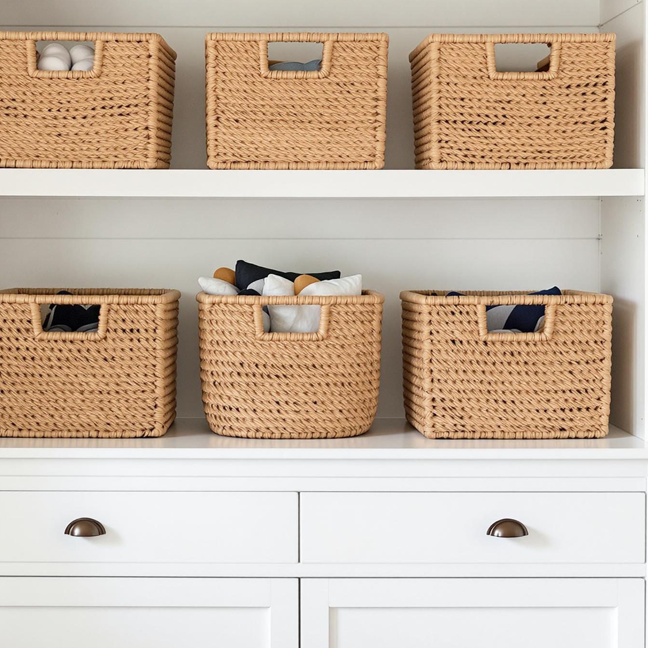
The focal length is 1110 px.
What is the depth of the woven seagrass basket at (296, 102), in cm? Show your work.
Opposite edges: (205, 101), (387, 101)
Real span ~ 33.6 cm
Span in pixels = 387 - 205 = 182 px
Distance = focal length * real span / span in pixels = 1110 * 33.6 / 182 = 204.9 cm
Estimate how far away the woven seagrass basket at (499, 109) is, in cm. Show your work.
Opposite edges: (411, 97), (614, 97)
Real span ~ 37.6 cm
Span in pixels = 614 - 411 = 203 px
Distance = focal length * real span / span in pixels = 1110 * 37.6 / 203 = 205.6 cm
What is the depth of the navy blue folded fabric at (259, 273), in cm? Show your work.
Opposite edges: (234, 276), (340, 276)
Real span ~ 20.7 cm
Span in pixels = 340 - 234 = 106 px
Distance = focal length * real span / span in pixels = 1110 * 20.7 / 106 = 216.8 cm
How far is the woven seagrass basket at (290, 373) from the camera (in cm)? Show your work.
Opposite edges: (199, 364), (380, 364)
Real span ~ 33.4 cm
Span in pixels = 380 - 199 = 181 px
Distance = focal length * real span / span in pixels = 1110 * 33.4 / 181 = 204.8 cm
